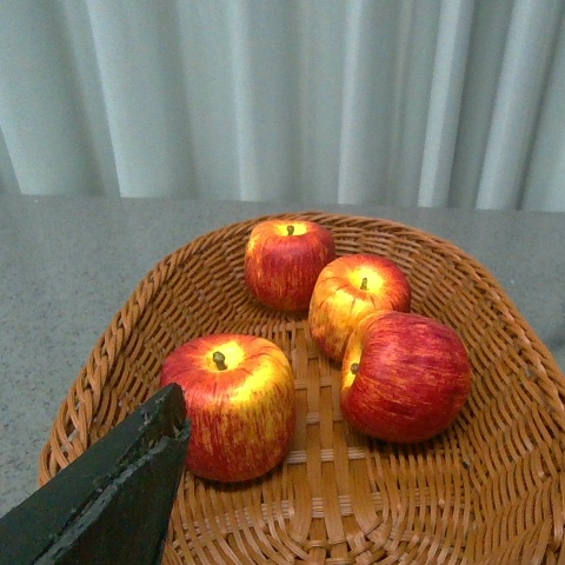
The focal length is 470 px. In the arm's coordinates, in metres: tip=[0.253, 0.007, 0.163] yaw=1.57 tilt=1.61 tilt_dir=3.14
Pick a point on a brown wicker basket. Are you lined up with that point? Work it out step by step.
Brown wicker basket: pixel (520, 472)
Where the gripper would land if lowered vertically: below the image
Error right in the image ≈ 0.082 m
Error up in the image ≈ 0.070 m
Image right, in the arm's axes = (cos(yaw), sin(yaw)) = (cos(1.57), sin(1.57)) = (0.001, 1.000)
Image up, in the arm's axes = (-sin(yaw), cos(yaw)) = (-1.000, 0.001)
Move = error right × image right + error up × image up = 0.082 × (0.001, 1.000) + 0.070 × (-1.000, 0.001) = (-0.070, 0.082) m
Goal = tip + move = (0.253, 0.007) + (-0.070, 0.082) = (0.183, 0.089) m
Length of the move = √((-0.070)² + 0.082²) = 0.108 m
Lined up (within 0.02 m)? 0.108 ≥ 0.02, so no
